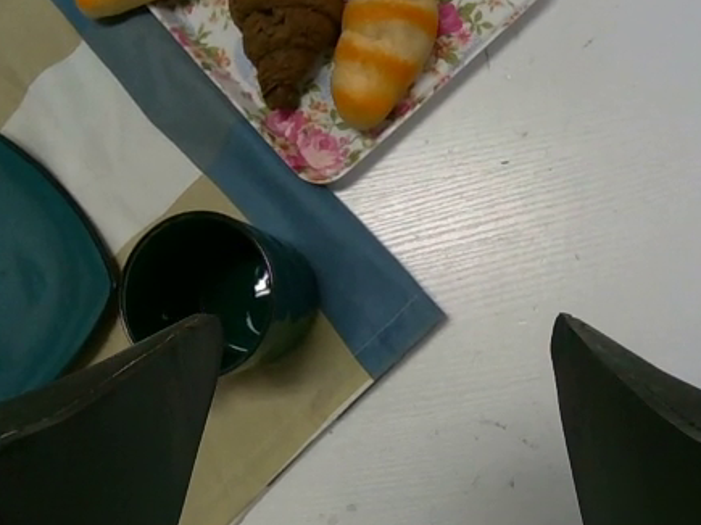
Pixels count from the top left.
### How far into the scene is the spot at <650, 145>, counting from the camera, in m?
Close to 0.370 meters.

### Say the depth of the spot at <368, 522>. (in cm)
That's 39.1 centimeters.

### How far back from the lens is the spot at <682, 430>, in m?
It's 0.079 meters away.

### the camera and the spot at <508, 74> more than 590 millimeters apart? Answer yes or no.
no

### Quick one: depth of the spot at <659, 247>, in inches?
Somewhere near 14.3 inches.

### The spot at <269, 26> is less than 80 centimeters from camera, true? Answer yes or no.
yes

